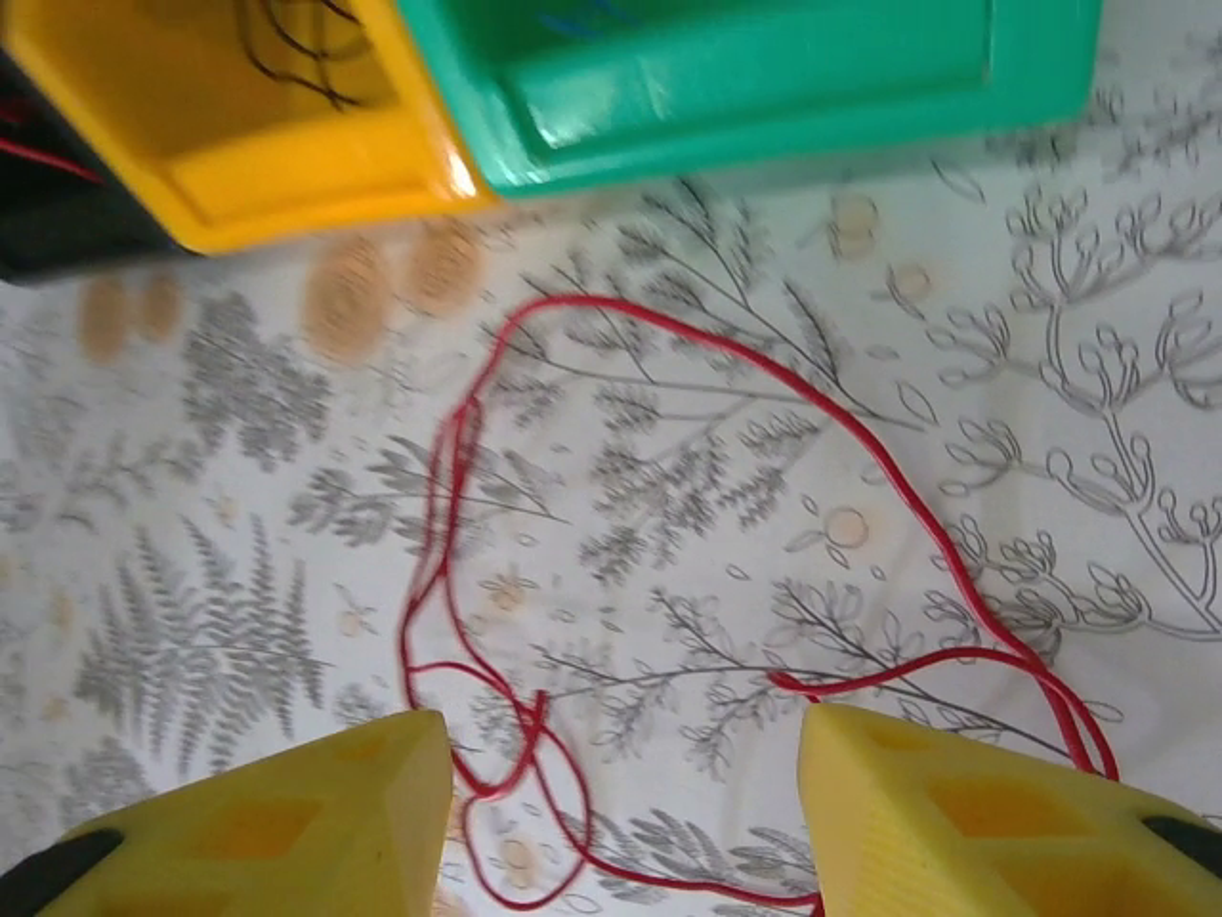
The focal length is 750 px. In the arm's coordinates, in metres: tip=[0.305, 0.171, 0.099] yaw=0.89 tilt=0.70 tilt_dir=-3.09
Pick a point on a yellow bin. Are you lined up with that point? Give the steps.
Yellow bin: at (239, 96)
Spot straight below the gripper: (810, 633)
Offset right in the image ≈ -0.167 m
Offset up in the image ≈ 0.161 m
Image right, in the arm's axes = (cos(yaw), sin(yaw)) = (cos(0.89), sin(0.89)) = (0.629, 0.777)
Image up, in the arm's axes = (-sin(yaw), cos(yaw)) = (-0.777, 0.629)
Move = offset right · image right + offset up · image up = -0.167 · (0.629, 0.777) + 0.161 · (-0.777, 0.629) = (-0.230, -0.028) m
New position = tip + move = (0.305, 0.171) + (-0.230, -0.028) = (0.075, 0.143) m
Length of the move = √((-0.230)² + (-0.028)²) = 0.232 m
Lined up (within 0.02 m)? 0.232 ≥ 0.02, so no
